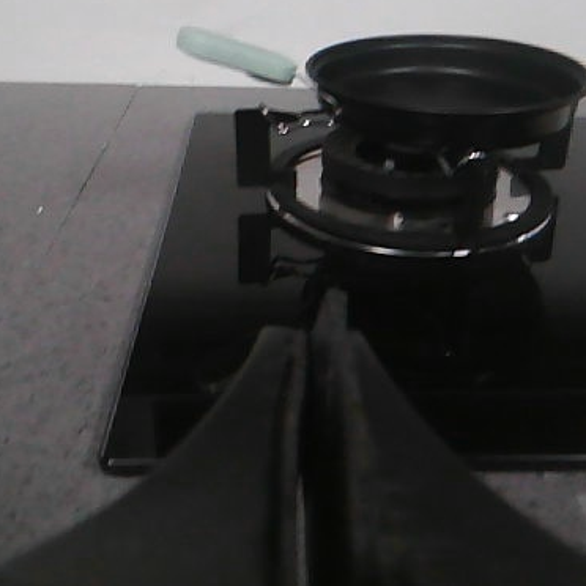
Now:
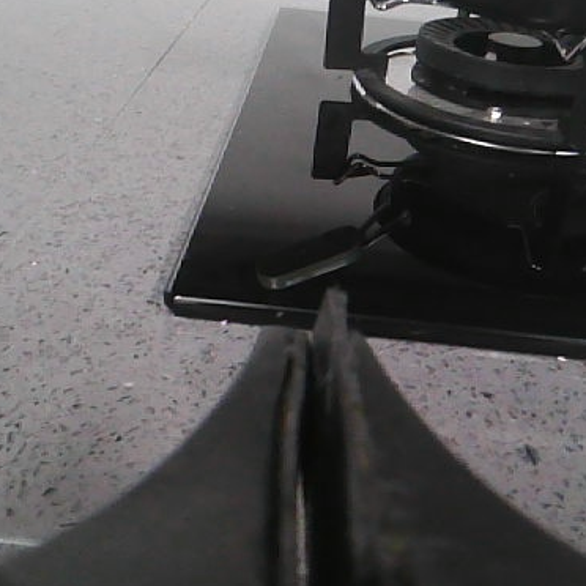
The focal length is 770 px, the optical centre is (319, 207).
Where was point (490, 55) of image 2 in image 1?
[388, 163]
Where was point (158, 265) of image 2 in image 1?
[92, 422]
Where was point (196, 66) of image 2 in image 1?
[118, 191]
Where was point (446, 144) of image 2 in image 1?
[355, 253]
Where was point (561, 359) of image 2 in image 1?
hidden
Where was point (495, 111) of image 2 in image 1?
[397, 216]
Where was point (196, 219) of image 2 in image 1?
[126, 365]
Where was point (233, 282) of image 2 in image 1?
[163, 434]
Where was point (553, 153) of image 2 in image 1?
[451, 254]
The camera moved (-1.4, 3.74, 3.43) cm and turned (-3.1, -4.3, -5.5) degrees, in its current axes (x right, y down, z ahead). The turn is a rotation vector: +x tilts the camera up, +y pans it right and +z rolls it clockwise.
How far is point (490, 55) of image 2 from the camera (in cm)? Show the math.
Same point in image 1: (388, 163)
Lens distortion: small
With the camera's turn undone = (388, 163) rotated by (3.1, 4.3, 5.5) degrees = (453, 130)
Parallax in y = 130 - 55 = 75 px
Pixels from centre = 130 - 207 = -77 px
Depth = (focal length * move down - pixels from centre * move ahead) / parallax = (770 * 3.74 - (-77) * 3.43) / 75 = (2879.8 - (-264.11)) / 75 = 3143.91 / 75 = 41.9 cm
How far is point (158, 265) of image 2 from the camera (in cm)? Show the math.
Same point in image 1: (92, 422)
Lens distortion: small
With the camera's turn undone = (92, 422) rotated by (3.1, 4.3, 5.5) degrees = (139, 355)
Parallax in y = 355 - 265 = 90 px
Pixels from centre = 355 - 207 = 148 px
Depth = (focal length * move down - pixels from centre * move ahead) / parallax = (770 * 3.74 - 148 * 3.43) / 90 = (2879.8 - 507.64) / 90 = 2372.16 / 90 = 26.4 cm
